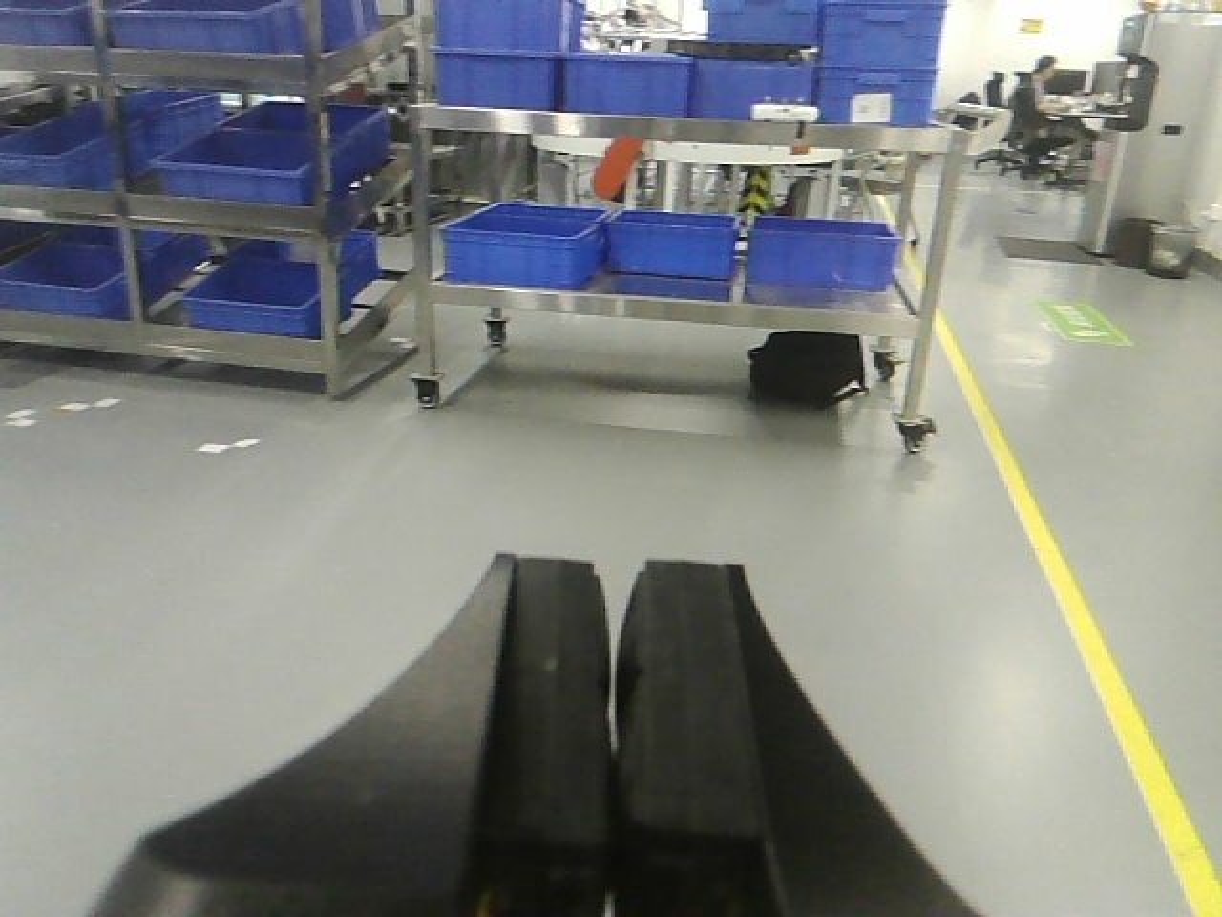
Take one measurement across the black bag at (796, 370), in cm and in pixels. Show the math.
Actual size ≈ 34.7 cm
Edge pixels: (749, 370), (863, 370)
Size in the image = 863 - 749 = 114 px
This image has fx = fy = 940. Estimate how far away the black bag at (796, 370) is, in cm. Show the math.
Depth = focal length × actual size / size in the image = 940 × 34.7 / 114 = 286.1 cm
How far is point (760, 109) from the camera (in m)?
2.458
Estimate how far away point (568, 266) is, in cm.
263.3
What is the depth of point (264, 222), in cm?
267.8
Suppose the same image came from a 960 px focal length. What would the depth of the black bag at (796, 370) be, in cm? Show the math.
Depth = focal length × actual size / size in the image = 960 × 34.7 / 114 = 292.2 cm
